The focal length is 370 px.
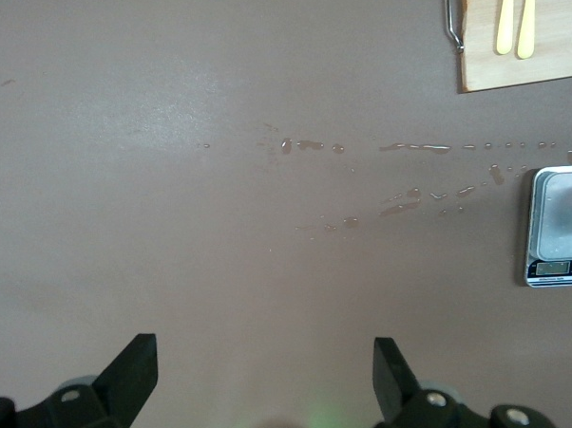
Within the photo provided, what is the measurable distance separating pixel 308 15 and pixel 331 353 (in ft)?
1.841

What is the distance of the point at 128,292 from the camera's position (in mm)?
638

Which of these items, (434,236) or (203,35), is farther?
(434,236)

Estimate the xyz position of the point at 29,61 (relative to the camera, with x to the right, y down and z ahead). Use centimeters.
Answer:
(-38.7, -23.1, 55.8)

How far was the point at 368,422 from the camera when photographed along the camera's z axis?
27.25 inches

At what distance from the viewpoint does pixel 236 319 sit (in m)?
0.648

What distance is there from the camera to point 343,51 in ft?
1.820

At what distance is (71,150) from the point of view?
1.925 feet

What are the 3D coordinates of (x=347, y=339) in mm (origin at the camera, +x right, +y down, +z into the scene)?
(110, 225, 656)

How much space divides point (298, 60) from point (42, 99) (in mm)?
400

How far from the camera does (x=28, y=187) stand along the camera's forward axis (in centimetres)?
60.0

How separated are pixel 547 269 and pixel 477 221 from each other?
0.452 feet

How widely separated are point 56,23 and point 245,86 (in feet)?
0.958

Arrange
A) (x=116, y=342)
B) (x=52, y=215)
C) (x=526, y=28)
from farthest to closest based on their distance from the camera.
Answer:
(x=116, y=342) → (x=52, y=215) → (x=526, y=28)

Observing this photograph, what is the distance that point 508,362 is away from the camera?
66.5 centimetres

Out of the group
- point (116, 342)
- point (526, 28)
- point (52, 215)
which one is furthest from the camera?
point (116, 342)

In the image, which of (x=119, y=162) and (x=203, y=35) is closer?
(x=203, y=35)

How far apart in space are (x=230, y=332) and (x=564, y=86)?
676 mm

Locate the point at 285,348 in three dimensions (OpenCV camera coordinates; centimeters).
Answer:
(-0.1, 24.3, 66.0)

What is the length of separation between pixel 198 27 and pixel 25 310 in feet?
1.852

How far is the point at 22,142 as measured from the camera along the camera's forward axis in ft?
1.917

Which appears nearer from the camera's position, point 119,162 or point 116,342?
point 119,162

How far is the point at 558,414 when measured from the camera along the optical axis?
0.686 metres
